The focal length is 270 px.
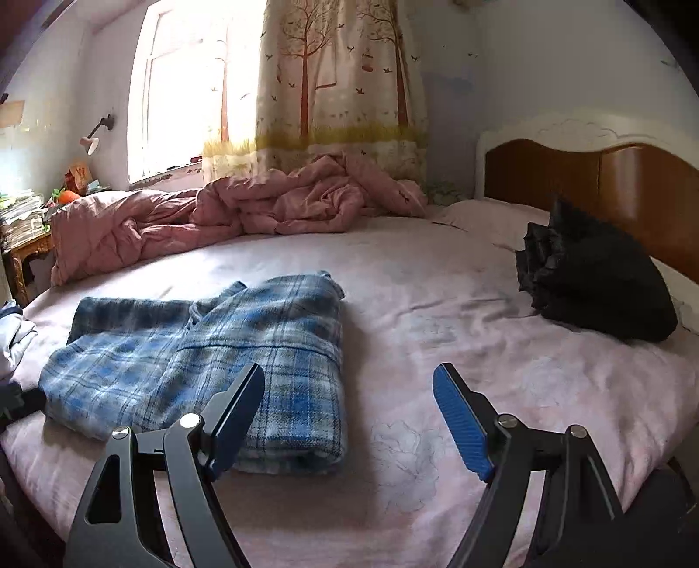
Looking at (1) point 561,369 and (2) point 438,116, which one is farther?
(2) point 438,116

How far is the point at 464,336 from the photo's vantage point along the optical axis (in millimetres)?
292

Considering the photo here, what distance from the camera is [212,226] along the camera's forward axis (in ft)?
2.655

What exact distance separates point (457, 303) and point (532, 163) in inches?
40.48

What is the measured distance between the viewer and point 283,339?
0.694ft

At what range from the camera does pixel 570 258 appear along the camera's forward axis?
10.44 inches

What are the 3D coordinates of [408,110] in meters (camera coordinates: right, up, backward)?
(0.297, 0.918, -1.092)

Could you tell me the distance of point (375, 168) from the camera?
105.0cm

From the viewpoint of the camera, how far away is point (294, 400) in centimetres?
16.5

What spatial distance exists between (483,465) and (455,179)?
1.630 metres

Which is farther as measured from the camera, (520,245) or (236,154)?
(236,154)

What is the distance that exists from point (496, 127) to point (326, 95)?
0.937 metres

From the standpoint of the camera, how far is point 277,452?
5.40 inches

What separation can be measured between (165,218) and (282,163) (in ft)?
2.351

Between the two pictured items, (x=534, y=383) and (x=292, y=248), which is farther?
(x=292, y=248)

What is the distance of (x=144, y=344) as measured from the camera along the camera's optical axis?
9.66 inches

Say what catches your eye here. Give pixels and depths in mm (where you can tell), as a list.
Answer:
- headboard [590,175]
- pink bed sheet [459,306]: 361 mm

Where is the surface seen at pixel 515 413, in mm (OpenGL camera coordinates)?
(137, -98, -176)
